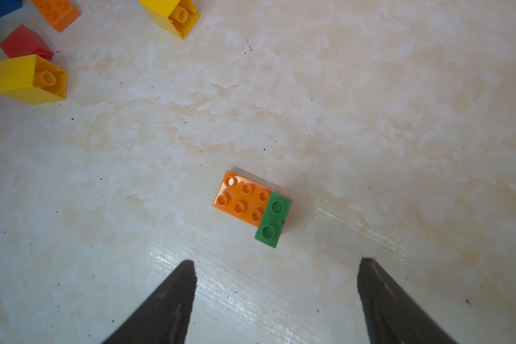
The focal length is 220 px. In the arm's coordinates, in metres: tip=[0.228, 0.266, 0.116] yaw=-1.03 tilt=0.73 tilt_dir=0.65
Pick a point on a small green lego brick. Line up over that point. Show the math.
Small green lego brick: pixel (274, 217)
Going straight down, the gripper lands at: (286, 241)
Offset right in the picture ≈ -0.006 m
Offset up in the picture ≈ 0.020 m
Picture right, in the arm's axes = (cos(yaw), sin(yaw)) = (cos(-1.03), sin(-1.03)) = (0.515, -0.857)
Picture up, in the arm's axes = (-sin(yaw), cos(yaw)) = (0.857, 0.515)
Move = offset right × picture right + offset up × picture up = -0.006 × (0.515, -0.857) + 0.020 × (0.857, 0.515) = (0.014, 0.015) m
Goal = tip + move = (0.228, 0.266) + (0.014, 0.015) = (0.242, 0.281) m
Distance to move = √(0.014² + 0.015²) = 0.021 m
Already lined up (within 0.02 m)? 0.021 ≥ 0.02, so no
